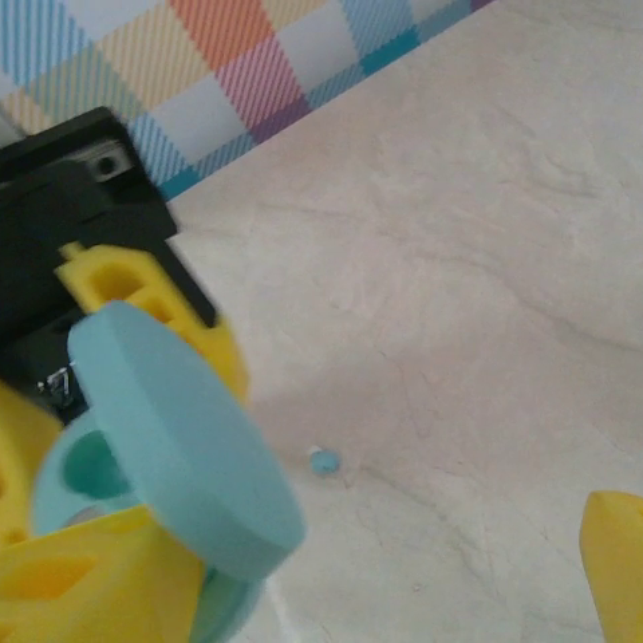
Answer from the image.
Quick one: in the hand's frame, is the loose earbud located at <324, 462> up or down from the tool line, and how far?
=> 207mm down.
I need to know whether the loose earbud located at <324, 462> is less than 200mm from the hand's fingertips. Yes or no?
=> No.
